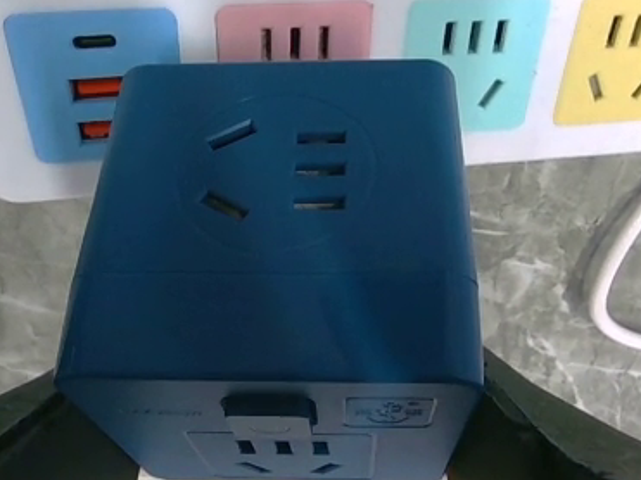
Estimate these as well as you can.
1. Kindly provide the distance between the blue cube plug at pixel column 270, row 259 and point column 469, row 57. Use inches.
roughly 3.4 inches
2. Kindly provide the distance between point column 270, row 75 and point column 50, row 68. Use inches.
roughly 2.1 inches
3. Kindly provide the distance between point column 401, row 171 and point column 215, row 170. Use inches.
roughly 1.2 inches
4. Kindly provide the distance between point column 522, row 246 and point column 567, row 120. Use inches.
roughly 3.2 inches
5. Camera-to-blue cube plug at pixel column 270, row 259 range? Use inches.
roughly 3.9 inches
6. For point column 522, row 246 and point column 50, row 68, which is farther from the camera?
point column 522, row 246
7. How far away does point column 567, row 120 sit from the point where this was shot? Use inches.
roughly 6.9 inches
8. How far is point column 215, row 170 from where the picture was taken? Use inches.
roughly 4.3 inches
